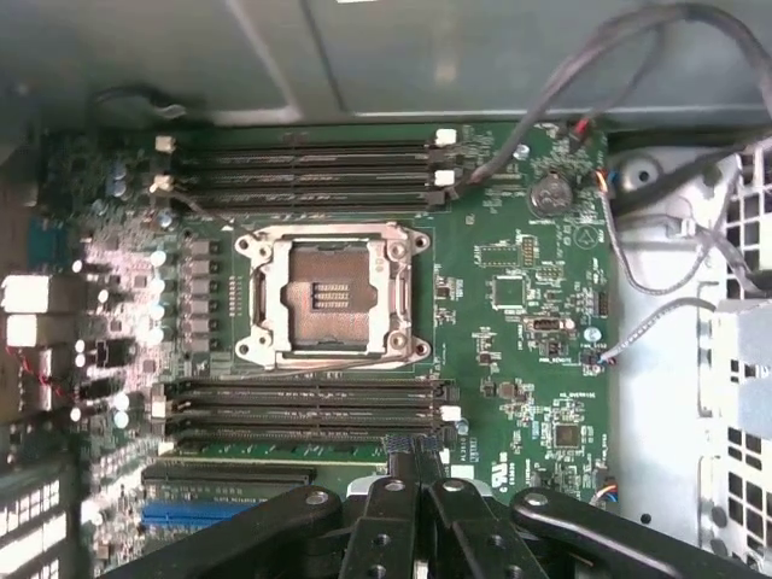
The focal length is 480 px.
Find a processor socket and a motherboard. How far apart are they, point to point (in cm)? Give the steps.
Processor socket: pixel (331, 284), depth ≈ 25.1 cm
Motherboard: pixel (274, 300), depth ≈ 24.9 cm
Gap in the image plane ≈ 3.1 cm
Depth gap = 25.1 − 24.9 = 0.2 cm
Distance = √(gap in the image plane² + depth gap²) = √(3.1² + 0.2²) = 3.1 cm
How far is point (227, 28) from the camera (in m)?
0.173
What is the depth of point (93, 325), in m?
0.262
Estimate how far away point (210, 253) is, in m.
0.254
